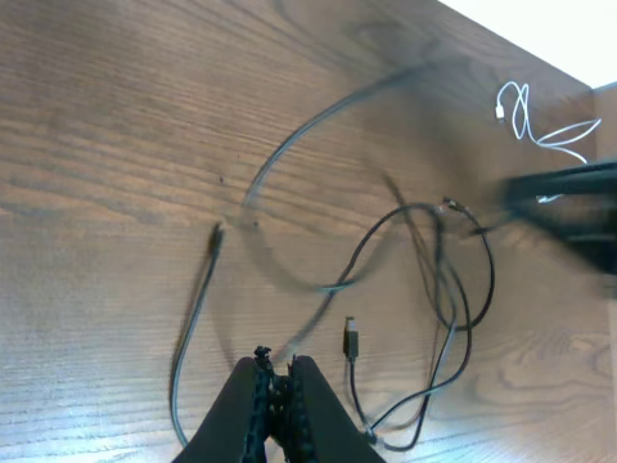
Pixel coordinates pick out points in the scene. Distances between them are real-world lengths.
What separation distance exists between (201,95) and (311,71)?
0.461 feet

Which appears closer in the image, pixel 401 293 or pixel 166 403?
pixel 166 403

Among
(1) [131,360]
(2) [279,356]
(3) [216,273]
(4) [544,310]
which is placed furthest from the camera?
(4) [544,310]

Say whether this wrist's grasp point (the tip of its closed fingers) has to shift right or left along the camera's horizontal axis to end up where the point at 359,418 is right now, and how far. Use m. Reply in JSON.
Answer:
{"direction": "right", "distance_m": 0.063}

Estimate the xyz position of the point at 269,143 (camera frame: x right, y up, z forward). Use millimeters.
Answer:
(-40, 88, 416)

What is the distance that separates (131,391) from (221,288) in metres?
0.11

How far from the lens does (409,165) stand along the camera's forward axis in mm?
543

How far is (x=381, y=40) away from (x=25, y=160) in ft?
1.40

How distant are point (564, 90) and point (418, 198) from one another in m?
0.51

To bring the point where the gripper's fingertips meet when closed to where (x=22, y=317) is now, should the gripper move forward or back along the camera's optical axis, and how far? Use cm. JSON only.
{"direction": "forward", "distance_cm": 18.2}

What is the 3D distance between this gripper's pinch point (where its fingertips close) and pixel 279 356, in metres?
0.32

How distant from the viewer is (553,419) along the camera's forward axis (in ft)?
2.35

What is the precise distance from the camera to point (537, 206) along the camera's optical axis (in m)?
0.29

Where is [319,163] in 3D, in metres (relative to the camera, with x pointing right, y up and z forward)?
(0.011, 0.073, 0.454)

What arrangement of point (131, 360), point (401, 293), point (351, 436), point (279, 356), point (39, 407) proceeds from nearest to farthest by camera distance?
point (351, 436) < point (39, 407) < point (131, 360) < point (279, 356) < point (401, 293)

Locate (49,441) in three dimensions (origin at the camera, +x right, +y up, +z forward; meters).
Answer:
(-0.185, -0.150, 0.281)

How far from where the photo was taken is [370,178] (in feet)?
1.64

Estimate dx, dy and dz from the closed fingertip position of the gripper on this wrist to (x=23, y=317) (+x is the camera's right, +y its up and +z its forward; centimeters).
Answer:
(-19.2, -2.7, 18.3)

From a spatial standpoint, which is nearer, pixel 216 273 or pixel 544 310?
pixel 216 273

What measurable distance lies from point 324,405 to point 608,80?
3.535 ft

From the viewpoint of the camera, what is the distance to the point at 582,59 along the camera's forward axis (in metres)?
0.81

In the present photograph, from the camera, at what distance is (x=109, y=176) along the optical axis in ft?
1.05

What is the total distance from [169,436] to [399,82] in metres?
0.47

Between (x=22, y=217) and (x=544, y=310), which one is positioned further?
(x=544, y=310)

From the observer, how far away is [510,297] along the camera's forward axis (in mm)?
665

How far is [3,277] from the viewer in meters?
0.27

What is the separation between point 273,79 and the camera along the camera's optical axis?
1.394 feet
